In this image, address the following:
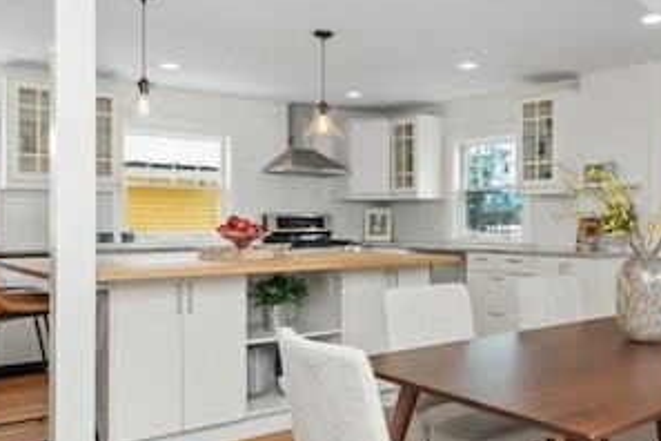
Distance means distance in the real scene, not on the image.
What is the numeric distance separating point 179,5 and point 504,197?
3521 mm

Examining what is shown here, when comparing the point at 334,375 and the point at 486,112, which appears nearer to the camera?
the point at 334,375

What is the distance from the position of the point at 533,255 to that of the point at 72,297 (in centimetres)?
362

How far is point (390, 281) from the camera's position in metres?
4.19

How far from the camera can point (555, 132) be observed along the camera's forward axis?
210 inches

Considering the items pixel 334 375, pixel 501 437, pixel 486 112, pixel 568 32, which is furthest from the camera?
pixel 486 112

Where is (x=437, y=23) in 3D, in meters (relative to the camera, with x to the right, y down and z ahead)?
(0.68, -1.23, 4.08)

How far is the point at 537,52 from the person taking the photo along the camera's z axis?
182 inches

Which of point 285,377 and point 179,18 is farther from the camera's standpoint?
point 179,18

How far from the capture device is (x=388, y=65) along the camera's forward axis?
5292 millimetres

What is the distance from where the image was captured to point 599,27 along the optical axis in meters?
3.92

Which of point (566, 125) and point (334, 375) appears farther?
point (566, 125)

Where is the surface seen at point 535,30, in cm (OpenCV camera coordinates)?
(131, -122, 407)

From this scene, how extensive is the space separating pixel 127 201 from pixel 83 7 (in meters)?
3.64

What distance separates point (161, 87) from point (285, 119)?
122cm

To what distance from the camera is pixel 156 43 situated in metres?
4.96

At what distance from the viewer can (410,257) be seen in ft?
13.5

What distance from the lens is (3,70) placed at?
5.86 m

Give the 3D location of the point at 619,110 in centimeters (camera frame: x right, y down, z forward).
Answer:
(226, -87, 485)

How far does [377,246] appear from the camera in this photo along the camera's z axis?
7.36 metres

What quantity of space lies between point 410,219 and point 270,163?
5.27 feet

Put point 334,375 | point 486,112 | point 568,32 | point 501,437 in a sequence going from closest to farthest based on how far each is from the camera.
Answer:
point 334,375, point 501,437, point 568,32, point 486,112

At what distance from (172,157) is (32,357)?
2082 mm
